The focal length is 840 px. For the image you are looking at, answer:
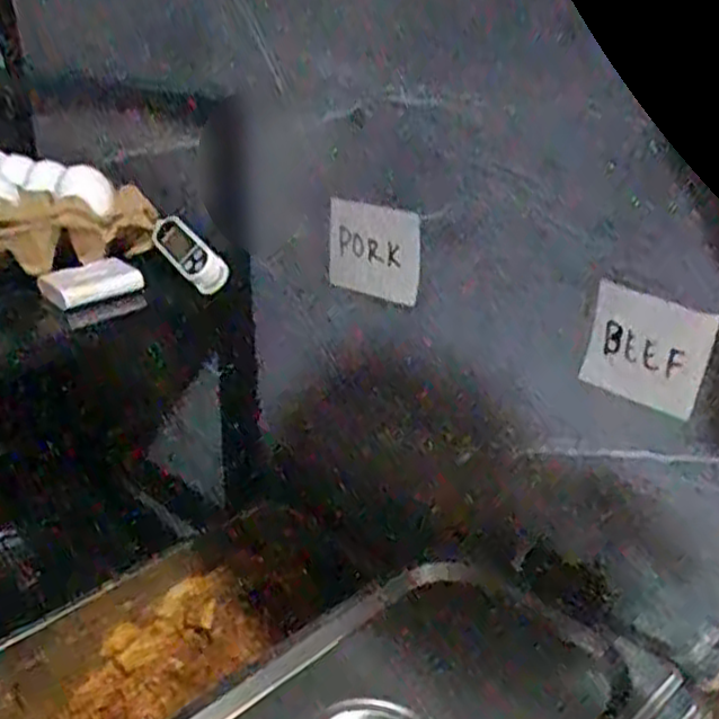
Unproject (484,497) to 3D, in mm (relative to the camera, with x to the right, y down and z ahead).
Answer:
(76, 85, 515)

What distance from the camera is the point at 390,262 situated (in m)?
0.52

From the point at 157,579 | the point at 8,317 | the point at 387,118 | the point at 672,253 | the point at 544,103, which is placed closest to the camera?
the point at 672,253

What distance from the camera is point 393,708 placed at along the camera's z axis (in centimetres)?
43.9

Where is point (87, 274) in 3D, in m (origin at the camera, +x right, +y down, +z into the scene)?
(-0.189, -0.059, 0.582)

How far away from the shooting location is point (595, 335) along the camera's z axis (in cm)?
42.8

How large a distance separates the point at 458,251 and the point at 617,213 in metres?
0.11

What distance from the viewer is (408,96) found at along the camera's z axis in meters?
0.48

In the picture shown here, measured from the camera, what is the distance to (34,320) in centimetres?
53.3

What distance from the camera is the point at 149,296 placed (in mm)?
587

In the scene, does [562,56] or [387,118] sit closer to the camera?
[562,56]

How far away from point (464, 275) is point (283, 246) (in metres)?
0.19

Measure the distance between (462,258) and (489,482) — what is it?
13.7 cm

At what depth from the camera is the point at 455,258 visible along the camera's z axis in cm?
49.9

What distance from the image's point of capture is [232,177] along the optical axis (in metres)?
0.65

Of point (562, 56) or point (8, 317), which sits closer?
point (562, 56)

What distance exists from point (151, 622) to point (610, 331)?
1.308ft

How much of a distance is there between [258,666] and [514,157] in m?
0.31

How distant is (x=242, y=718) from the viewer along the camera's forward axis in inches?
16.89

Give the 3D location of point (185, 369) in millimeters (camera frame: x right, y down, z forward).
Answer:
(-129, 7, 621)

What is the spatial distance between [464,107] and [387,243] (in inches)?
3.72

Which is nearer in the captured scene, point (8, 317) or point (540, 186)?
point (540, 186)

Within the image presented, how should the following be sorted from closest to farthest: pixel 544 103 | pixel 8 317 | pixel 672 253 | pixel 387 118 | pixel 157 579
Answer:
pixel 672 253 → pixel 544 103 → pixel 387 118 → pixel 8 317 → pixel 157 579
